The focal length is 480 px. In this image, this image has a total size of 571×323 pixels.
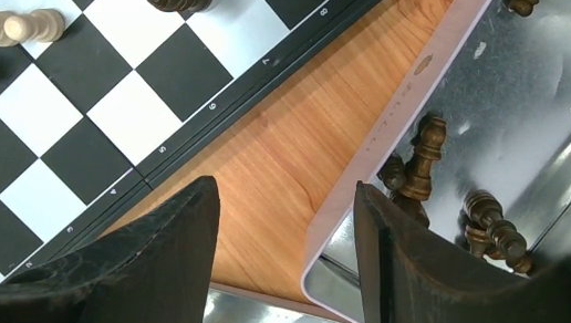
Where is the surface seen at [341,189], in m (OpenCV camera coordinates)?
(0.029, 0.014, 0.245)

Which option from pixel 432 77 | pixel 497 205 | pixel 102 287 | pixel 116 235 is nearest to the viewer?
pixel 102 287

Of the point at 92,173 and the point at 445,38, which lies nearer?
the point at 445,38

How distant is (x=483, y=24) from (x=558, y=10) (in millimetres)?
36

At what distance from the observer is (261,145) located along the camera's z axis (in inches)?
10.28

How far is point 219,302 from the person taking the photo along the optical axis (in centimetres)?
29.1

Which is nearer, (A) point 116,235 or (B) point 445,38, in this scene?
(A) point 116,235

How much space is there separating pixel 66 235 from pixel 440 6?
0.232m

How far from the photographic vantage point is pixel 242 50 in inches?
8.87

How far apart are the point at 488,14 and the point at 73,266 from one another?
21.6 centimetres

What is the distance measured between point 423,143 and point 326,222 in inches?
2.47

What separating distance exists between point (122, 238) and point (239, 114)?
143 mm

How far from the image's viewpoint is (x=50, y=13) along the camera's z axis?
0.222 m

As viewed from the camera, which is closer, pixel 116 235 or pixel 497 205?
pixel 116 235

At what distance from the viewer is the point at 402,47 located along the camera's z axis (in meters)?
0.237

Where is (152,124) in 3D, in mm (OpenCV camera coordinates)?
(-67, -19, 241)

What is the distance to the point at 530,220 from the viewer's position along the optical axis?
0.258m

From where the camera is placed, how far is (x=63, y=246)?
0.881 ft

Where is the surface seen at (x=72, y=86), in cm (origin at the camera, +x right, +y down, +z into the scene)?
(-10.6, -3.7, 23.8)

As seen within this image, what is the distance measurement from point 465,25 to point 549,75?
7.5 centimetres

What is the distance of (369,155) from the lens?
229 mm

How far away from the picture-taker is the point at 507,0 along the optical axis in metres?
0.222

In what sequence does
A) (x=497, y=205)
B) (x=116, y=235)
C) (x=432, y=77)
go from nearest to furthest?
(x=116, y=235), (x=432, y=77), (x=497, y=205)
